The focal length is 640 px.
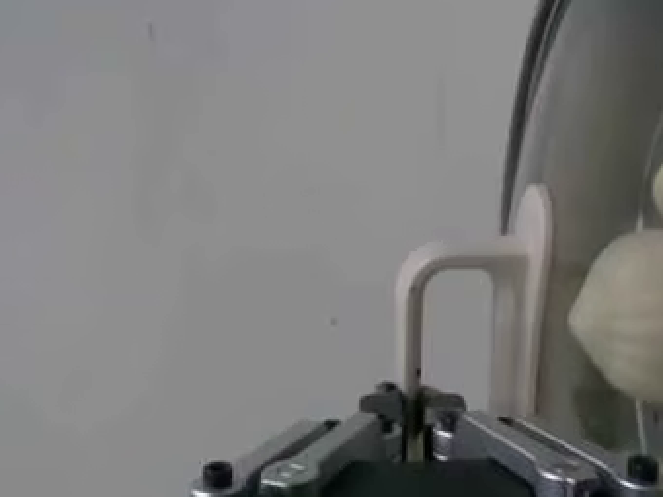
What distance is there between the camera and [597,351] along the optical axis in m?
0.27

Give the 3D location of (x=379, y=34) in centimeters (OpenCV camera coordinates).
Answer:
(3.6, -15.8, 47.3)

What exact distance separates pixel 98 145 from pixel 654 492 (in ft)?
1.53

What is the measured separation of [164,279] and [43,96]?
0.551 ft

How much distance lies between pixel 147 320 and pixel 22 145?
16.8cm

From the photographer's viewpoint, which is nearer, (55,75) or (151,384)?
(55,75)

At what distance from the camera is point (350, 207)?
506 millimetres

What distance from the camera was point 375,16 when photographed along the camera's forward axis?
470mm

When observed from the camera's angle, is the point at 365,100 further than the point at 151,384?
No

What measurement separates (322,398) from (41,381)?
0.24 m

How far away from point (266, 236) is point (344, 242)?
2.45 inches

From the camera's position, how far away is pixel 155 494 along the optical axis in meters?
0.58

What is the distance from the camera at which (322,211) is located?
0.51 m

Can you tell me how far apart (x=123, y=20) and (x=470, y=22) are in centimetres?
25.9

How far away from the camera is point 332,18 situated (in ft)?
1.55

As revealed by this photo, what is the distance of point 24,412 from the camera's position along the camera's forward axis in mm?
568

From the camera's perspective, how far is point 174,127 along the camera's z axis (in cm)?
50.3

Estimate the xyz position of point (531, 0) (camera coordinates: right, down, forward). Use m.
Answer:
(0.148, -0.183, 0.463)

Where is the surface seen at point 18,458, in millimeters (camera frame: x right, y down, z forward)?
(-273, 184, 578)

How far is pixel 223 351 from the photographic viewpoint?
21.32 inches

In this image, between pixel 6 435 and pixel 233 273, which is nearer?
pixel 233 273
